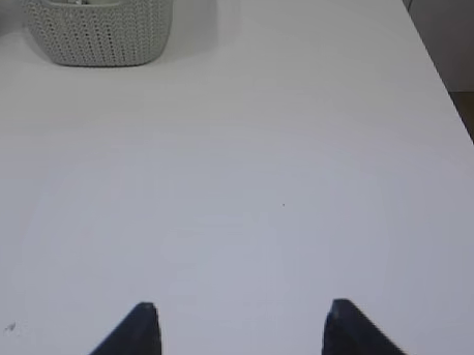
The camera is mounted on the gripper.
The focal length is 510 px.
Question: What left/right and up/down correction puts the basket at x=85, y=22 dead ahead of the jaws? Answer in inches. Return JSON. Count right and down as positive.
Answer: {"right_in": -5.4, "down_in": -1.4}

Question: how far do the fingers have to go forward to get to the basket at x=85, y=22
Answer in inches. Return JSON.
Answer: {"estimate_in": 16.2}

